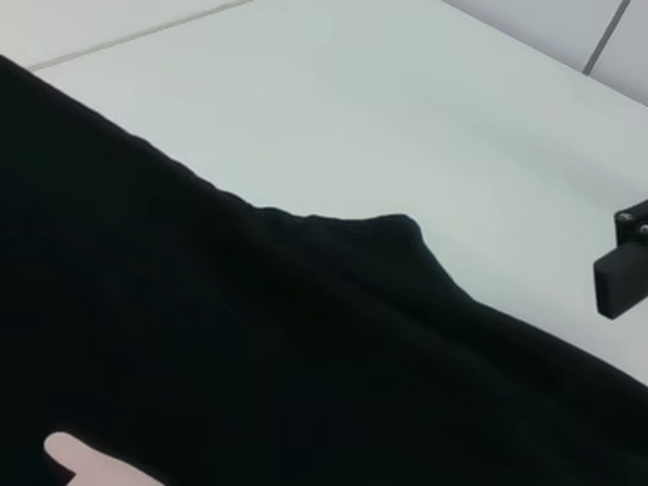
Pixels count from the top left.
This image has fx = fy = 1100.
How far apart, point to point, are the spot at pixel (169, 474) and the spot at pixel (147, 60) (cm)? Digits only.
30
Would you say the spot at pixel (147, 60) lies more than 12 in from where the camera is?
yes
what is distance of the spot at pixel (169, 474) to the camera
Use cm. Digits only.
36
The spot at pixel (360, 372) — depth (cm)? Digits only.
43
